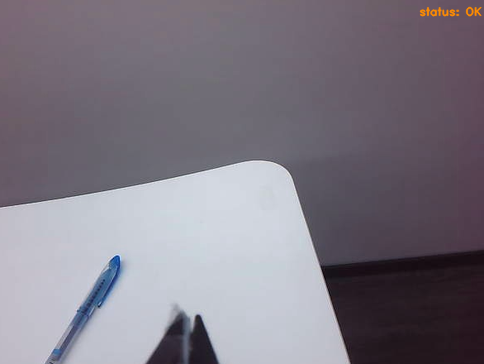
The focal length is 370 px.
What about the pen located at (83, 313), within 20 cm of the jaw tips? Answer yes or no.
No

